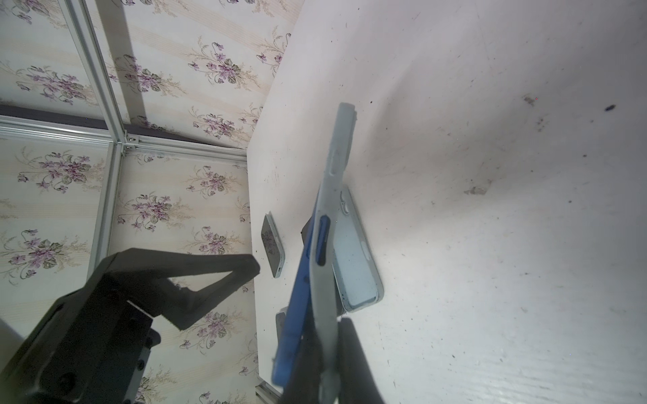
1. What's the camera depth reading for the spot at (278, 246)?
Approximately 52.0 cm.
2. i need the depth for the spot at (396, 100)
The depth is 24.3 cm.
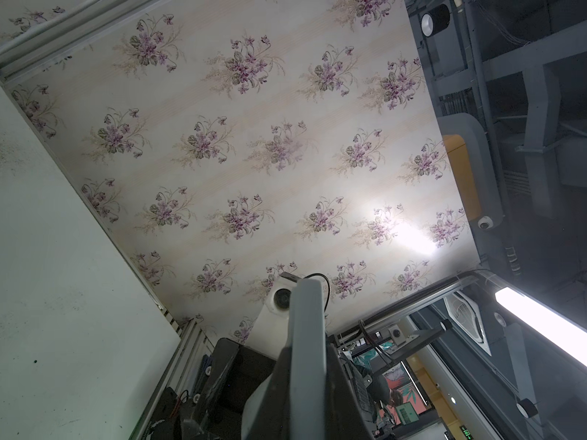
3. What's the camera depth reading for the spot at (243, 325)?
Approximately 84.1 cm.
4. i need the depth for the spot at (311, 316)
The depth is 7.9 cm.
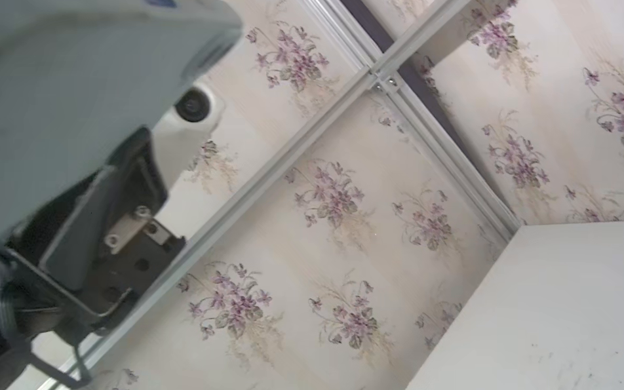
5. What's the camera depth reading for the spot at (561, 337)?
Approximately 52.1 cm.
6. i need the depth for the spot at (531, 333)
The depth is 56.5 cm.
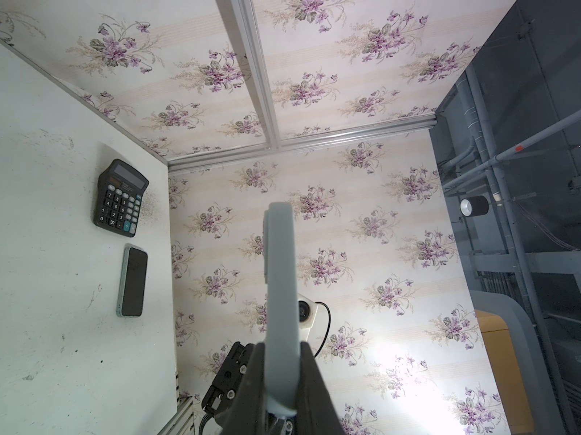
7. What's the camera depth reading for the spot at (325, 177)?
Approximately 88.3 cm.
8. i need the depth for the spot at (203, 16)
The depth is 44.0 cm.
